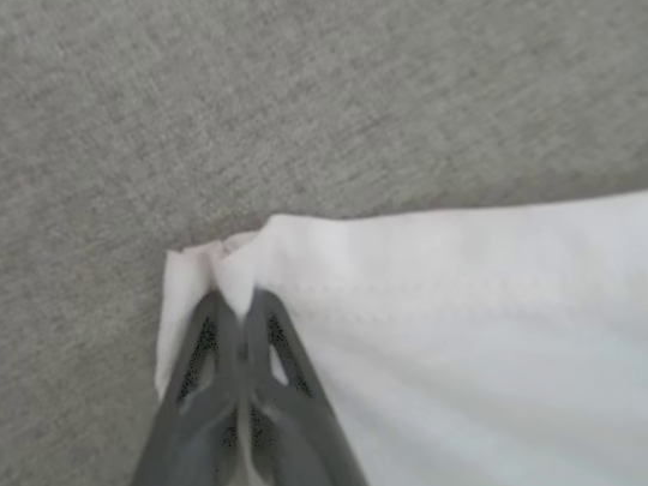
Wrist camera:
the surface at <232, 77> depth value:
4.2 inches
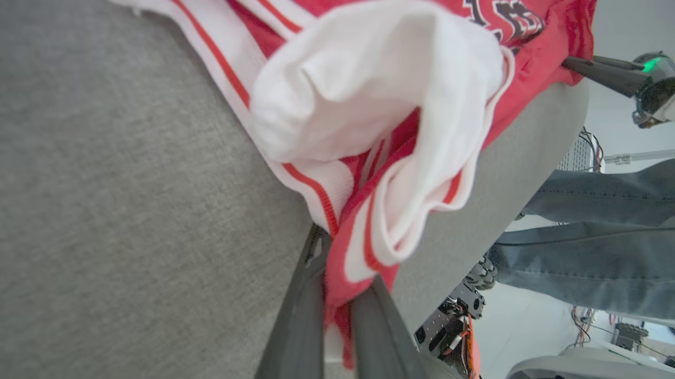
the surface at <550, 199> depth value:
31.1 inches
